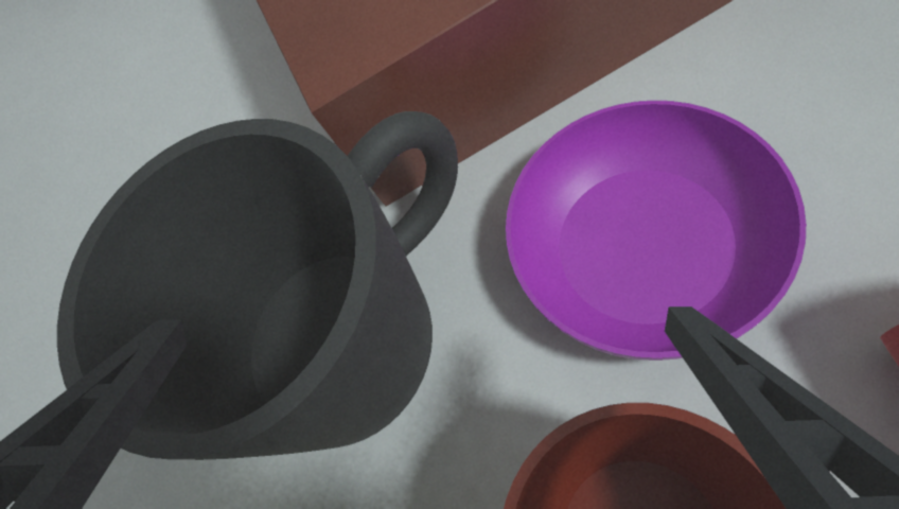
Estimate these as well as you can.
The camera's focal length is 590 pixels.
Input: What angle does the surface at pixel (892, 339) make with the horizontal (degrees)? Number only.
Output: 87
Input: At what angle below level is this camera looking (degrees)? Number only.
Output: 62
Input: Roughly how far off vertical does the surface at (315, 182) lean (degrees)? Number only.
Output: 6
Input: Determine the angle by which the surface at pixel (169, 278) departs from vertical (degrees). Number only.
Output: 6
